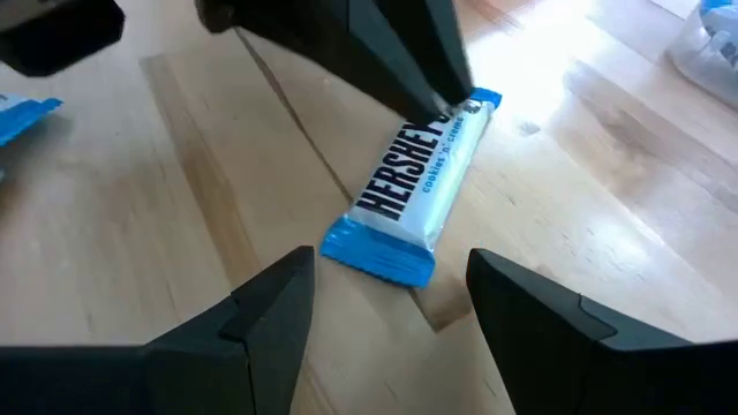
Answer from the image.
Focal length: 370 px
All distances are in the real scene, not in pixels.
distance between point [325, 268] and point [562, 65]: 0.158m
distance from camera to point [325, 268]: 0.116m
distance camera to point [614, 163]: 0.151m
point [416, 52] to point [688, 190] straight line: 0.123m
